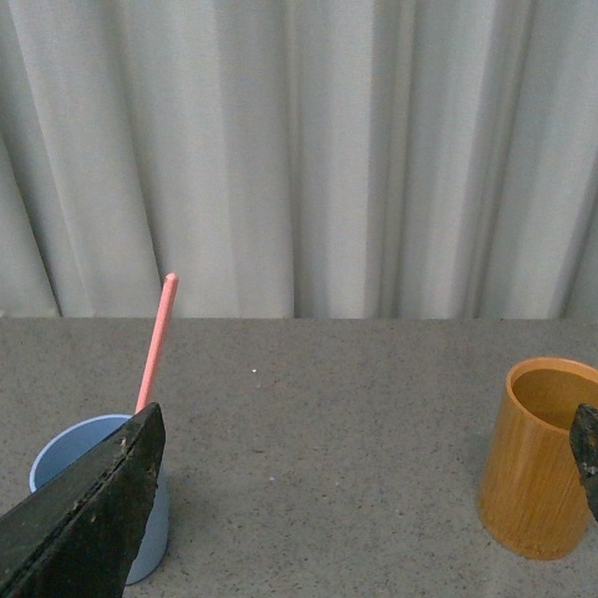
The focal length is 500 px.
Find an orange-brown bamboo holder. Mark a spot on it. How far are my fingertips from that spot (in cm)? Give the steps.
Where the fingertips would meet: at (356, 416), depth ≈ 10.0 cm
Orange-brown bamboo holder: at (531, 505), depth ≈ 34.6 cm
Ahead = object depth - fingertip depth = 34.6 - 10.0 = 24.6 cm
Right of the fingertips ≈ 14.3 cm
Down from the fingertips ≈ 11.8 cm
Straight-line distance = √(ahead² + right² + down²) = √(24.6² + 14.3² + 11.8²) = 30.8 cm
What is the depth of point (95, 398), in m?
0.523
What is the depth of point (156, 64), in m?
0.522
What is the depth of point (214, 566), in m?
0.362
